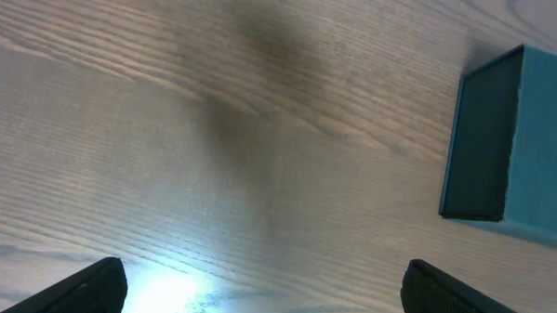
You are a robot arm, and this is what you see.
1. From the tips of the fingers, how far forward along the approach axis is the dark box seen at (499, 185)? Answer in millimetres. Tell me briefly.
184 mm.
2. Determine the left-right offset of the dark box from the fingertips. Answer in millimetres. Tell me briefly.
Estimate: 232 mm right.
